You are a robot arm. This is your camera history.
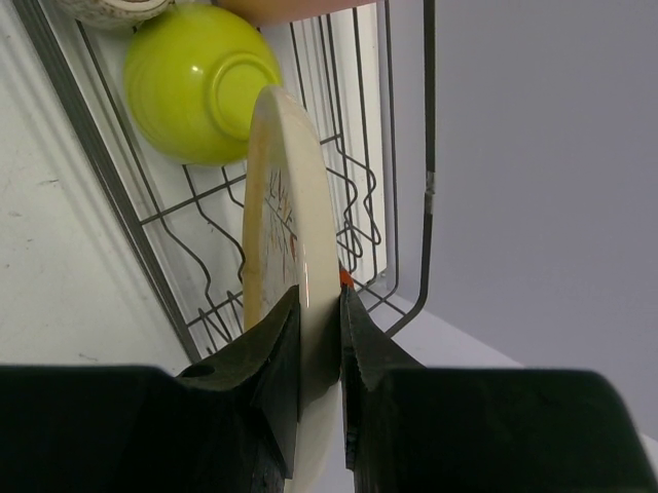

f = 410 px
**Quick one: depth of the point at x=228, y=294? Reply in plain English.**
The camera's distance to the point at x=228, y=294 comes out to 15.8in.

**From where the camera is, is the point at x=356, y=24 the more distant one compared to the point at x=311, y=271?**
Yes

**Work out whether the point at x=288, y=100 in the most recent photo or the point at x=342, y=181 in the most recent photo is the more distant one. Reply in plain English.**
Of the point at x=288, y=100 in the most recent photo and the point at x=342, y=181 in the most recent photo, the one with the larger depth is the point at x=342, y=181 in the most recent photo.

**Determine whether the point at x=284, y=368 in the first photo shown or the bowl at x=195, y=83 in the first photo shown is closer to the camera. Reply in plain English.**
Of the point at x=284, y=368 in the first photo shown and the bowl at x=195, y=83 in the first photo shown, the lower depth value goes to the point at x=284, y=368 in the first photo shown.

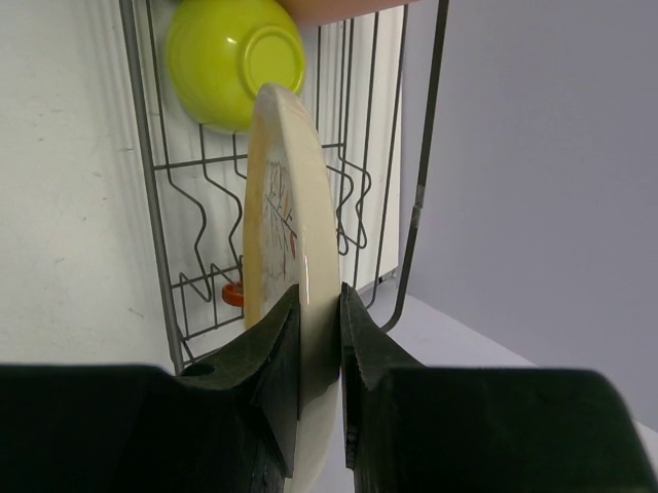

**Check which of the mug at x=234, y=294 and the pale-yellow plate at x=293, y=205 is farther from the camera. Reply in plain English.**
Between the pale-yellow plate at x=293, y=205 and the mug at x=234, y=294, the one that lies farther from the camera is the mug.

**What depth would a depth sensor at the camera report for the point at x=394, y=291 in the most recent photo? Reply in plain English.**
The range from the camera to the point at x=394, y=291 in the most recent photo is 25.2in.

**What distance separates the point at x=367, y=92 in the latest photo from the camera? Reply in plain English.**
The z-distance from the camera to the point at x=367, y=92 in the latest photo is 18.0in.

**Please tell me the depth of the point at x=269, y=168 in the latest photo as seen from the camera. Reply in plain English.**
The camera is separated from the point at x=269, y=168 in the latest photo by 9.2in.

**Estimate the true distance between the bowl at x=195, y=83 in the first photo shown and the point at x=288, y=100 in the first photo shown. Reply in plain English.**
The straight-line distance between the bowl at x=195, y=83 in the first photo shown and the point at x=288, y=100 in the first photo shown is 4.2in.

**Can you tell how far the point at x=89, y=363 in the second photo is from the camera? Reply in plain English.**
The distance between the lens and the point at x=89, y=363 in the second photo is 14.8in.

